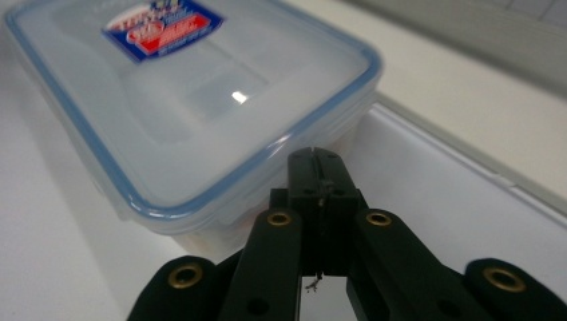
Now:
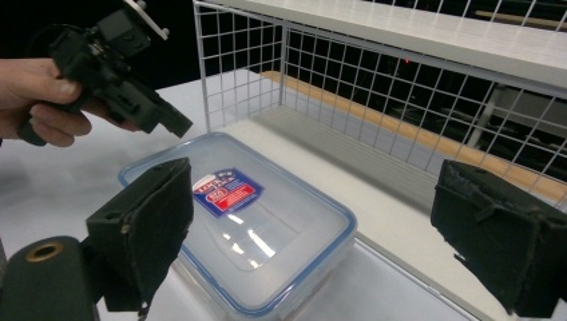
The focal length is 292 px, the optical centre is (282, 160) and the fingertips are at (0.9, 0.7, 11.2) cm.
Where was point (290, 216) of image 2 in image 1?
[262, 57]
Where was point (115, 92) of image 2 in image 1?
out of view
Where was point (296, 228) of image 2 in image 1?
[268, 75]
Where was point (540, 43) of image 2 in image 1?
out of view
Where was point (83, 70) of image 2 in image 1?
out of view
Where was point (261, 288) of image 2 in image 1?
[190, 172]
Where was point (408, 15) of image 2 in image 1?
out of view
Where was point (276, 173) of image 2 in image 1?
[252, 1]
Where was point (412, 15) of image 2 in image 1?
out of view
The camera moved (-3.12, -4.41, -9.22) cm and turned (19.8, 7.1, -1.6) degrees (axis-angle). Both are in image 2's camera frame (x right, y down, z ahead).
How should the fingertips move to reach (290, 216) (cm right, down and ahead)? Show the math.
In image 1: (262, 57)
Lens distortion: small
With the camera's turn undone = (262, 57) rotated by (-19.8, -7.1, 1.6) degrees = (228, 160)
Parallax in x = 228 - 290 = -62 px
Pixels from centre = 228 - 282 = -54 px
Depth = (focal length * move right - pixels from centre * move ahead) / parallax = (292 * (-3.12) - (-54) * (-9.22)) / (-62) = (-911.04 - 497.88) / (-62) = -1408.92 / (-62) = 22.7 cm
Right of the camera = (x - centre x) * depth / focal length = (290 - 282) * 22.7 / 292 = 0.6 cm
Down from the camera = (y - centre y) * depth / focal length = (216 - 160) * 22.7 / 292 = 4.4 cm
Offset = (right, down, depth) - fingertips = (0.6, 4.4, 22.7) - (0.9, 0.7, 11.2) = (-0.3, 3.7, 11.5) cm
Between the fingers? no
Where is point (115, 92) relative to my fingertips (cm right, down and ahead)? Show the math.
In image 1: out of view, so can't triangulate
Estimated depth ~ 22.6 cm
Right of the camera ~ -13.1 cm
Down from the camera ~ -5.3 cm
Offset = (right, down, depth) - fingertips = (-13.1, -5.3, 22.6) - (0.9, 0.7, 11.2) = (-14.0, -6.0, 11.4) cm
Between the fingers? no
